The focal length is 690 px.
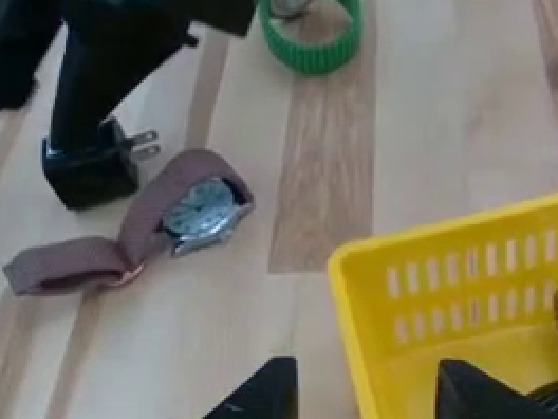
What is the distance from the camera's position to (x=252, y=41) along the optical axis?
425 mm

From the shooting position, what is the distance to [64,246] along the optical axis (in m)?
0.307

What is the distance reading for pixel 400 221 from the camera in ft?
1.011

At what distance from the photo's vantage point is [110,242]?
317 millimetres

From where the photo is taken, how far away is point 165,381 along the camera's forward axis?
0.277m

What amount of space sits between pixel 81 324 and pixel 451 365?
0.238m

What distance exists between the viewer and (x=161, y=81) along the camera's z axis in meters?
0.417

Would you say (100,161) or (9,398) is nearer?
(9,398)

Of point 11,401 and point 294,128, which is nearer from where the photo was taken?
point 11,401

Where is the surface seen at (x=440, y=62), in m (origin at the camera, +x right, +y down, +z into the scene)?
(0.087, -0.079, 0.376)

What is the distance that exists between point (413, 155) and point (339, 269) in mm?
126

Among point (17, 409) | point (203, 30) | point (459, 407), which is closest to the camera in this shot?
point (459, 407)

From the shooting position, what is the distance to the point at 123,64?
0.302m

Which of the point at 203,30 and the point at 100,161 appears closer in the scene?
the point at 100,161

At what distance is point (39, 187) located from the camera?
37.7 centimetres

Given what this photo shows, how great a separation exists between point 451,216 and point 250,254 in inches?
3.61

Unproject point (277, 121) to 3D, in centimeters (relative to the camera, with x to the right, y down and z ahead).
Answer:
(0.0, -4.6, 37.1)

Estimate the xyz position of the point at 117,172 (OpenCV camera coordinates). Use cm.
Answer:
(-8.0, -1.8, 34.5)

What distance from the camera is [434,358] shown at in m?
0.256

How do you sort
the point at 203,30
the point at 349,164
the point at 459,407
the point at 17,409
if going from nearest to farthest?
1. the point at 459,407
2. the point at 17,409
3. the point at 349,164
4. the point at 203,30

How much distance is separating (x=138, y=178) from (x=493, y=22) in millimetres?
214

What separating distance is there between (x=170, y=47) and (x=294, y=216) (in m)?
0.093

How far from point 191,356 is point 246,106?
15.7 cm
